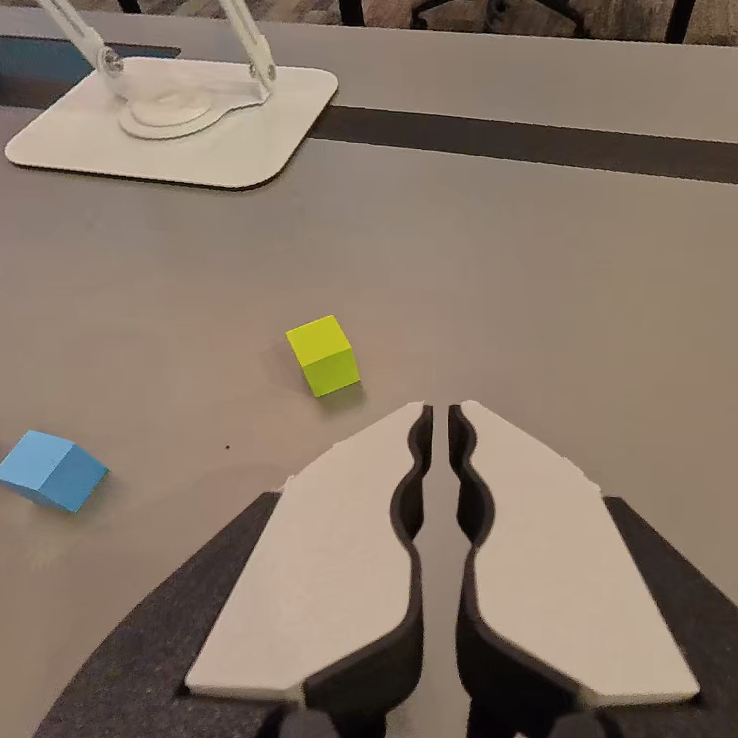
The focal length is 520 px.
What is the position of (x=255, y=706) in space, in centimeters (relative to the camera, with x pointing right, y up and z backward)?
(-1.3, -4.1, -5.9)

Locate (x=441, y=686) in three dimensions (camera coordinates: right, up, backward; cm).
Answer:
(2.7, -11.8, -17.4)

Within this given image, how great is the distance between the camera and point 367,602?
0.230ft

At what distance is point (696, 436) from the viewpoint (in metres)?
0.220

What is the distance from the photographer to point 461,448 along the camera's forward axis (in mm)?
119

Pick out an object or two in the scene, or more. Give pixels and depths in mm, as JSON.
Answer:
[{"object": "grey worktop", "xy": [625, 300], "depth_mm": 280}]

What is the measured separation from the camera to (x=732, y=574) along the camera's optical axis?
17.8 cm

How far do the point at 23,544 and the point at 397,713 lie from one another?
0.604ft

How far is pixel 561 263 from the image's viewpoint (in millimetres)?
306

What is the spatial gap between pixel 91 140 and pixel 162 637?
47.9 centimetres

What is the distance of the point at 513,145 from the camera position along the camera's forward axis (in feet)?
1.281

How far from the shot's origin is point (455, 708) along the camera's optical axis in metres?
0.168

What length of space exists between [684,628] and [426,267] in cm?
27.8

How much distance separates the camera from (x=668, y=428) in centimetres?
22.5
